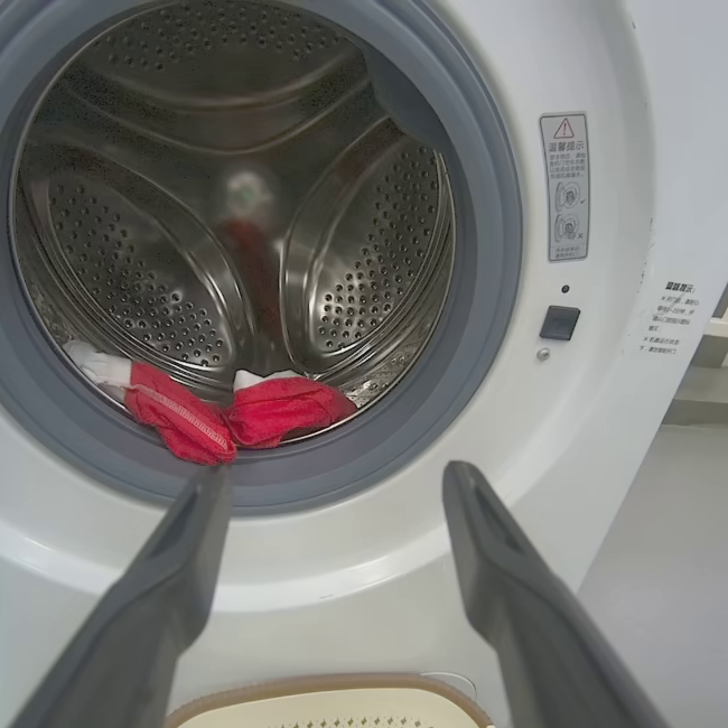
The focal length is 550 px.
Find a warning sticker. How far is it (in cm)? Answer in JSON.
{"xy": [561, 127], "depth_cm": 28.6}
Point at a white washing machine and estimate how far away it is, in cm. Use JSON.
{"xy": [98, 171], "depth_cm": 53.3}
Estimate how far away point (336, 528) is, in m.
0.40
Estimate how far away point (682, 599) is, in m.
0.78
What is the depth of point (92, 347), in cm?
43.5
